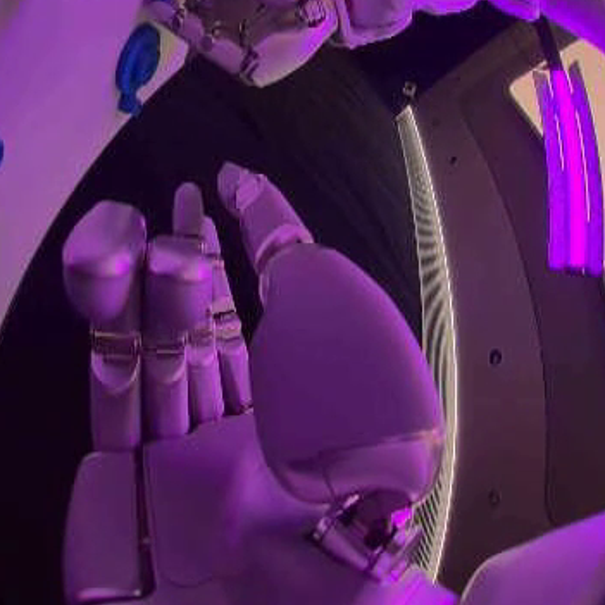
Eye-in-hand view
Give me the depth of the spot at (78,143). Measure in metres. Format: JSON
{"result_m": 0.118}
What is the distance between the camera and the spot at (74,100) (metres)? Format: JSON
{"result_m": 0.087}
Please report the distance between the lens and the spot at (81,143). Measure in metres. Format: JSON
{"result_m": 0.123}
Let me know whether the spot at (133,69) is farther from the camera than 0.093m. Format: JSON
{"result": true}
